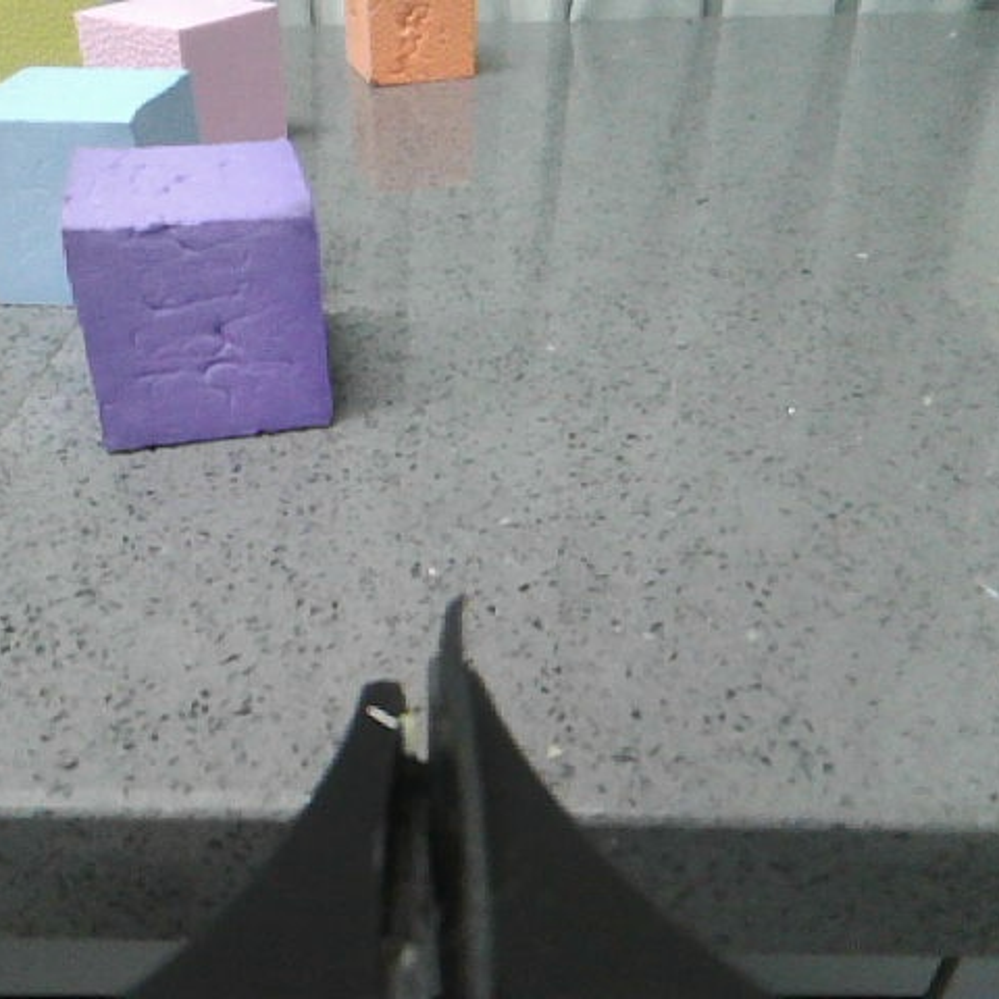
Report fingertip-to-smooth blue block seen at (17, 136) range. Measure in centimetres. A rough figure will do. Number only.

26

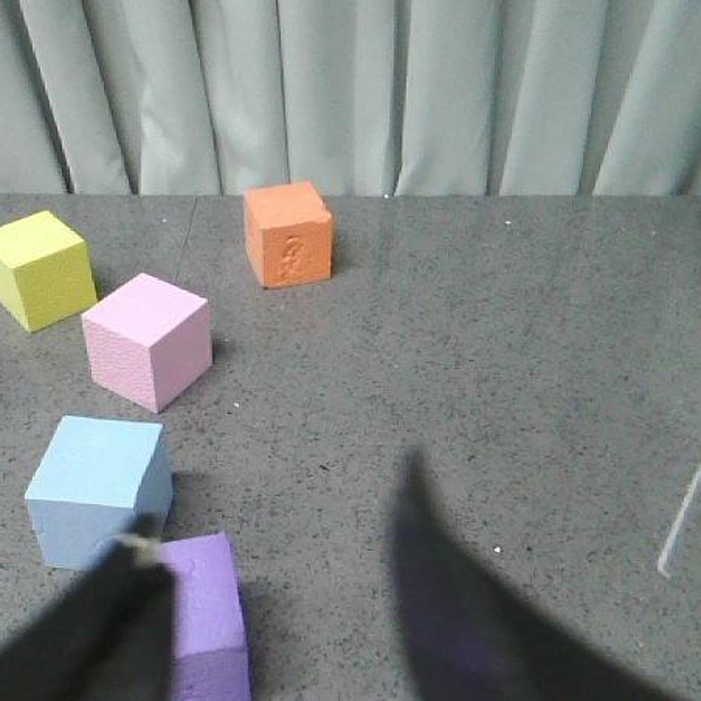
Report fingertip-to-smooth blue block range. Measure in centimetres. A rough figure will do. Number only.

30

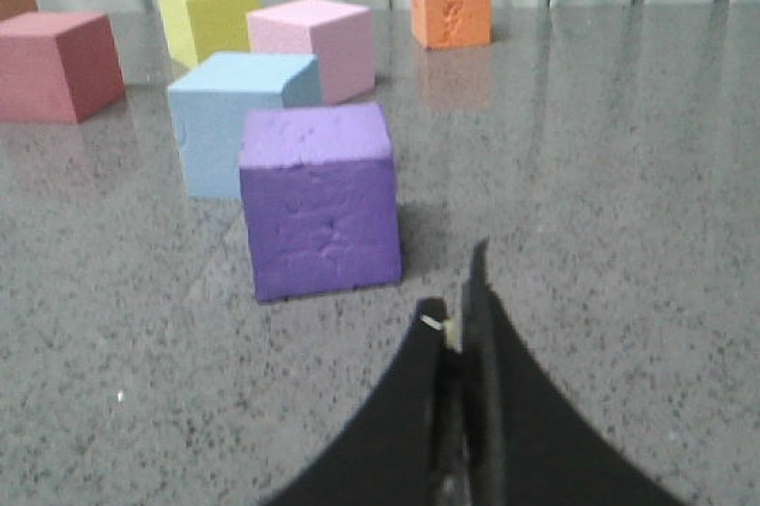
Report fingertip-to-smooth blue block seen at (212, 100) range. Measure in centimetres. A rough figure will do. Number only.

26

